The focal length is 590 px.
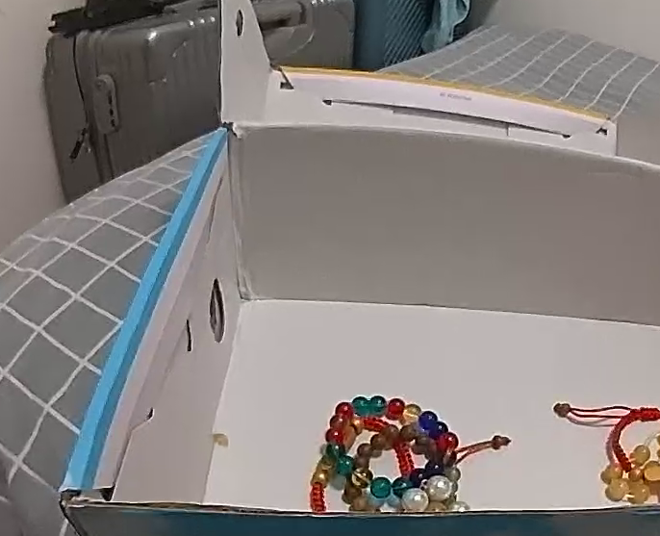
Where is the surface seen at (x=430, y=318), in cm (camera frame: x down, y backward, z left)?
(3.1, -37.0, -6.3)

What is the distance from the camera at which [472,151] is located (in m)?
0.32

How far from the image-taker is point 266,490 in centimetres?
26.3

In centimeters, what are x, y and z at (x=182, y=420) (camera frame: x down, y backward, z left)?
(6.0, -23.5, 6.2)

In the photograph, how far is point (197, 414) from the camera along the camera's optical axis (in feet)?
0.86

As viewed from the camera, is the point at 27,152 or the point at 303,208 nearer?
the point at 303,208

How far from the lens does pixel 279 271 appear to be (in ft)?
1.21

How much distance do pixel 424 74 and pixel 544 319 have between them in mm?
693

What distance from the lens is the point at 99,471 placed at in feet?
0.48

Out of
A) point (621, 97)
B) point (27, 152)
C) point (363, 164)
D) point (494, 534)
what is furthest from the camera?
point (621, 97)

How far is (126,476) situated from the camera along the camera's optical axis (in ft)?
0.55

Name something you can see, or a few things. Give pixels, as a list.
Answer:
- multicolored bead bracelets (395,462)

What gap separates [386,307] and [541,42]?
39.79 inches

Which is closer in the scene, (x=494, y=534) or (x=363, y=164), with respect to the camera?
(x=494, y=534)

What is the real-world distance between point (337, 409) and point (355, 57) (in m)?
0.86

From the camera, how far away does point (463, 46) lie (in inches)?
43.55

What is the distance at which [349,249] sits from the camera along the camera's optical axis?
357mm

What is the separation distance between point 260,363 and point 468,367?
0.12 metres
